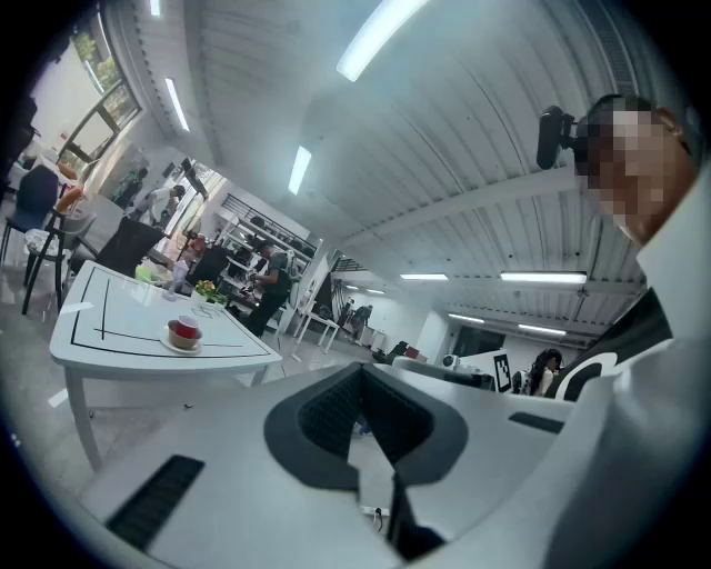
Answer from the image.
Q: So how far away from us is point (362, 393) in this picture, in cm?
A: 9.7 cm.
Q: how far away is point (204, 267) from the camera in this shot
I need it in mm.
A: 2332 mm.
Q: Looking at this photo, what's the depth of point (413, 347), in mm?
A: 4575 mm.
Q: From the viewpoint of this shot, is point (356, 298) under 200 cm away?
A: No.
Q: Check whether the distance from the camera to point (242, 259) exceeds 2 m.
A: Yes.
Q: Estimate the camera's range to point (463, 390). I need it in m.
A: 0.067 m.
